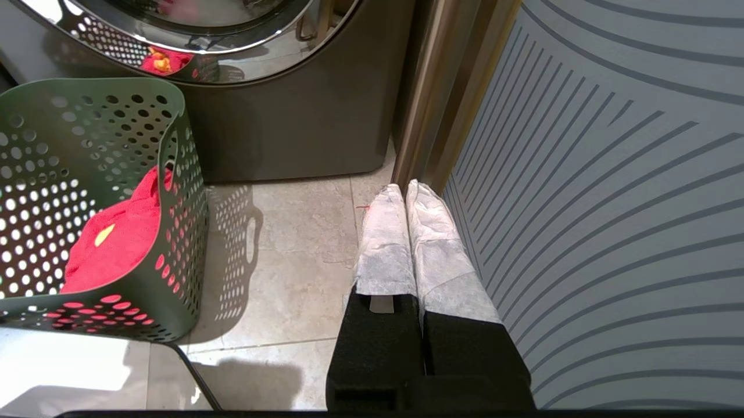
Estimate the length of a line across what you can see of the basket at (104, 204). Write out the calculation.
Actual span ~ 40.6 cm
Opposite edges: (104, 78), (104, 335)
Apparent span = 335 - 78 = 257 px
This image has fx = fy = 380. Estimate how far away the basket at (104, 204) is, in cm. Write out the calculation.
Distance from the camera = focal length * actual span / apparent span = 380 * 40.6 / 257 = 60.0 cm
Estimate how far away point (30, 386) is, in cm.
60.4
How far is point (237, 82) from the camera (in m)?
0.65
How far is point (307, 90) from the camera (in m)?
0.69
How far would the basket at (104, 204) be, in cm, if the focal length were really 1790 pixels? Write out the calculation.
Distance from the camera = focal length * actual span / apparent span = 1790 * 40.6 / 257 = 282.8 cm
